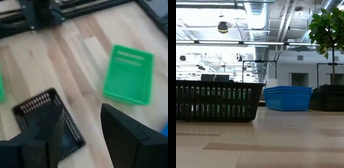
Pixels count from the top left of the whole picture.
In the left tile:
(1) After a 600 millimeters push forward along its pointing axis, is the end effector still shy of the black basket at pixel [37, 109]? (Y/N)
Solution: N
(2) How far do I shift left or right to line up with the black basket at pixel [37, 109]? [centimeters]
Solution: For the black basket at pixel [37, 109]: 9.0 centimeters left.
